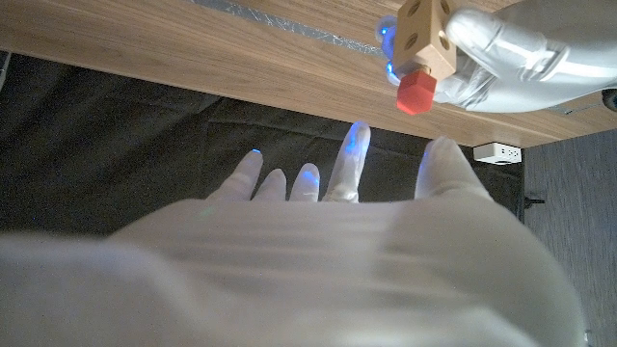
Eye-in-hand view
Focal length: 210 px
The spot at 122,166 vs the spot at 555,188: is the first one nearer the camera? Answer yes or no.
yes
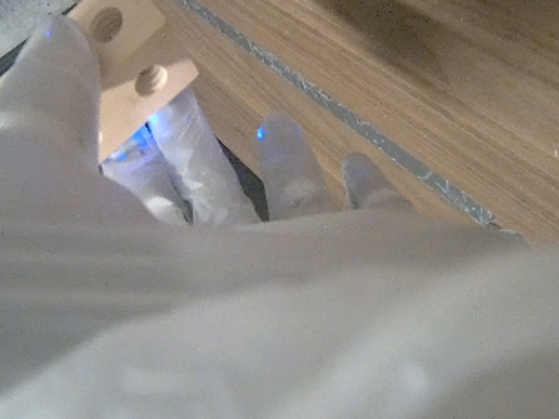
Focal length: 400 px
The spot at 494,133 vs the spot at 190,50: is the first one nearer the camera? Answer yes or no.
yes
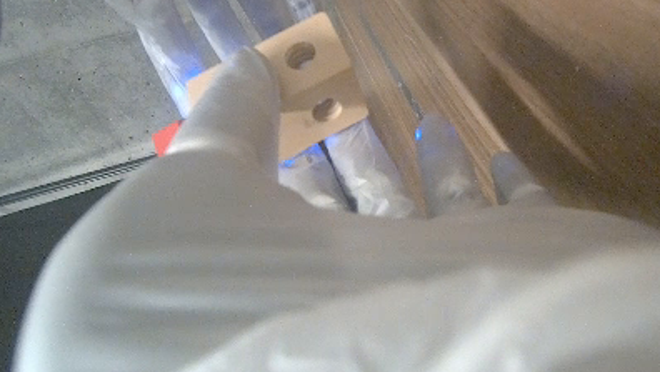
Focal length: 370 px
The spot at 52,207 vs the block located at 302,84: is the first one nearer the camera? Answer yes or no.
no
